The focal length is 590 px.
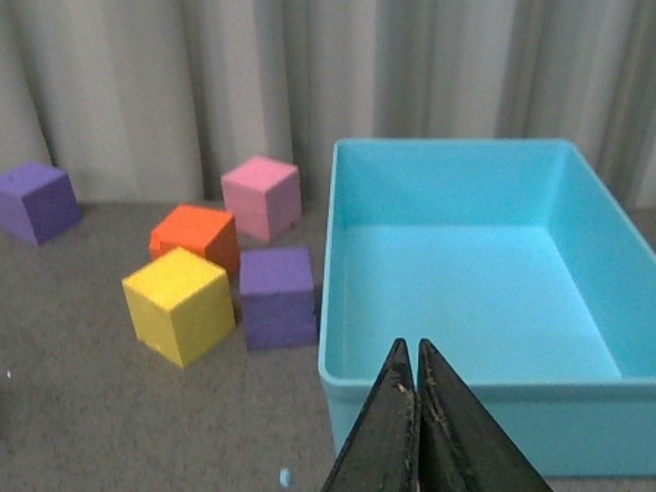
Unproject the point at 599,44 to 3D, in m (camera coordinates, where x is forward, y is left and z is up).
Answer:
(0.596, -0.287, 0.212)

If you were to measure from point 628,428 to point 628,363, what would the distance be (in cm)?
11.5

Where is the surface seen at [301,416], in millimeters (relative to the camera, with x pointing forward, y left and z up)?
(432, 19, -124)

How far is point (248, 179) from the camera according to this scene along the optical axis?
62.6 centimetres

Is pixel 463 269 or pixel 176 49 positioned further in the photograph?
pixel 176 49

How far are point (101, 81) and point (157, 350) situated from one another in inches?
12.69

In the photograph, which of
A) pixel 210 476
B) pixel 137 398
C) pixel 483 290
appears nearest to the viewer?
pixel 210 476

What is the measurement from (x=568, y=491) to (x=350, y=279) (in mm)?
266

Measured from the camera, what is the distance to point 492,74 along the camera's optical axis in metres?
0.622

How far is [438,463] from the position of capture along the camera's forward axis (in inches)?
3.04

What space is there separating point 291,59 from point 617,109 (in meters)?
0.377

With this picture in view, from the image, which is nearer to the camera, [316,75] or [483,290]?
[483,290]

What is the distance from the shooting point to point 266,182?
2.031 feet

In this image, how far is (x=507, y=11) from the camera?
1.906ft

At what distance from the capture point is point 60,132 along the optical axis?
69.2 centimetres

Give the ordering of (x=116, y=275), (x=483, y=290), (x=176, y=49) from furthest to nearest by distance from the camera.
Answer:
(x=176, y=49), (x=116, y=275), (x=483, y=290)

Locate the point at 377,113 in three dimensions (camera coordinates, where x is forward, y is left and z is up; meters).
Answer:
(0.664, -0.057, 0.152)

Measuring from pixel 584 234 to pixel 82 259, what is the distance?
0.499 meters

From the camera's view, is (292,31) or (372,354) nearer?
(372,354)

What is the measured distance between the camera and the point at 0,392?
1.511ft

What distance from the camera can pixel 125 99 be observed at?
25.23 inches

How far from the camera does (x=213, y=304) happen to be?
476mm

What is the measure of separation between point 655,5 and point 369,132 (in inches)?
13.17
